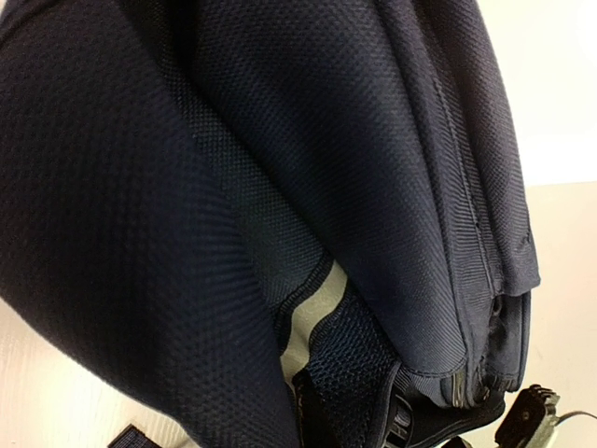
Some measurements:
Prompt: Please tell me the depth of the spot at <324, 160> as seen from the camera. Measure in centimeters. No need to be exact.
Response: 8

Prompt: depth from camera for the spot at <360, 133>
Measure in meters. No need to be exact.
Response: 0.08

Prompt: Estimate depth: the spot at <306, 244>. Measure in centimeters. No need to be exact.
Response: 10

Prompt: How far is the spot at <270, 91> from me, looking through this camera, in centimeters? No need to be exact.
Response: 7

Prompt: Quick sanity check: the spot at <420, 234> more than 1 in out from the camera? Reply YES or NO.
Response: YES.

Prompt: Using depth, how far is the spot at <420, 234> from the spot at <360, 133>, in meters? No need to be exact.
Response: 0.04

